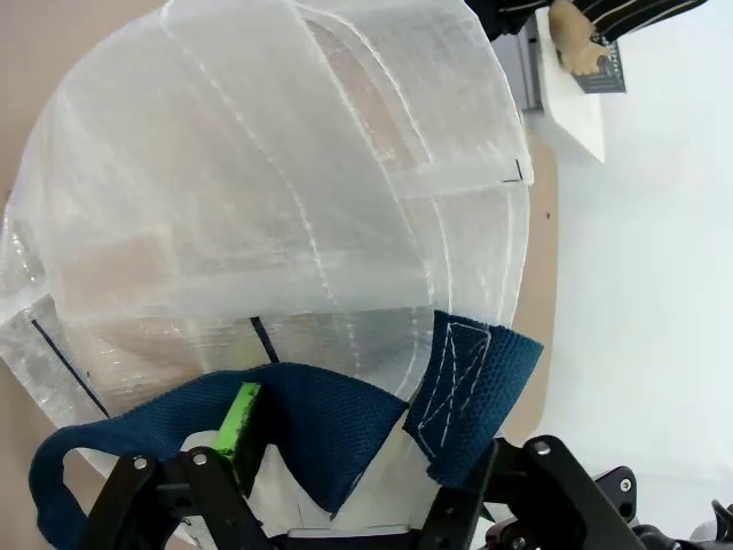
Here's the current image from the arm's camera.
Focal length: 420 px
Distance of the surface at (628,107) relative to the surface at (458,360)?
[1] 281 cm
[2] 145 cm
2
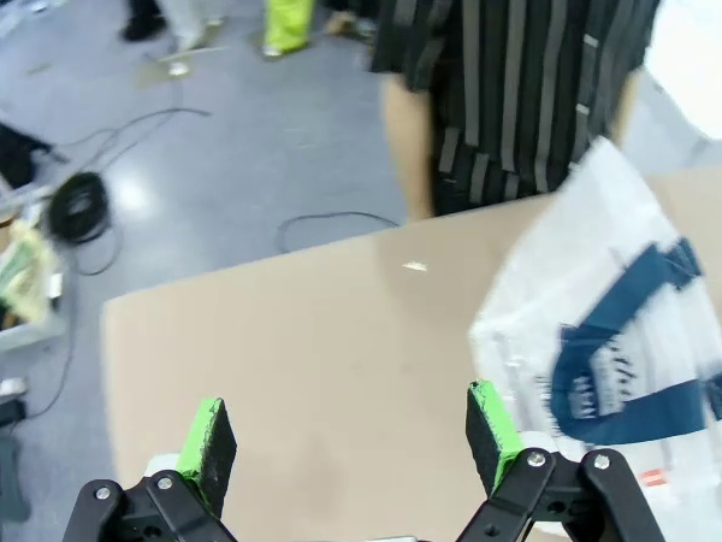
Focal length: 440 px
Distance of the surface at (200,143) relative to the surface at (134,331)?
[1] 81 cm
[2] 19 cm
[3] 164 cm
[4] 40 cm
3
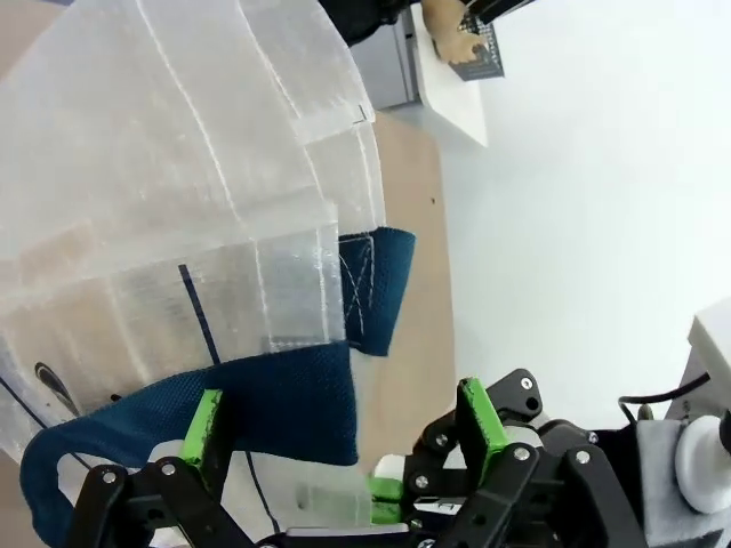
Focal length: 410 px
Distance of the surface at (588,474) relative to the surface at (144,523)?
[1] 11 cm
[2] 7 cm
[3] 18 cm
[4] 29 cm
1
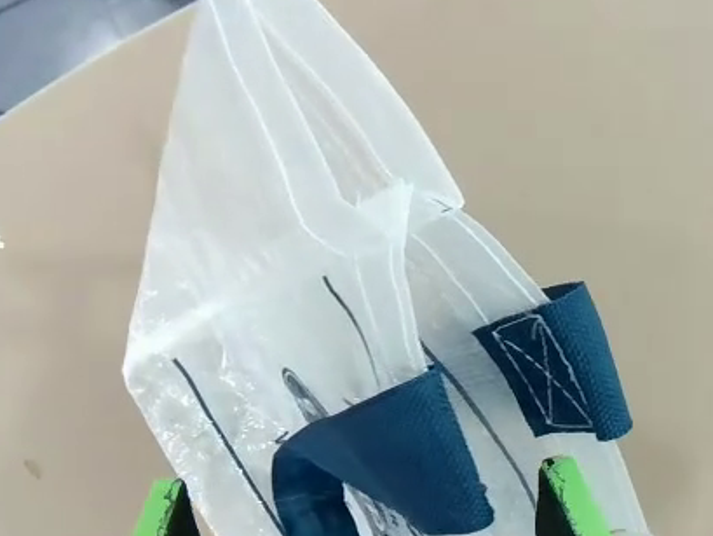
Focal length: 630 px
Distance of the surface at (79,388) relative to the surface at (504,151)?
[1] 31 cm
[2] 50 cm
1
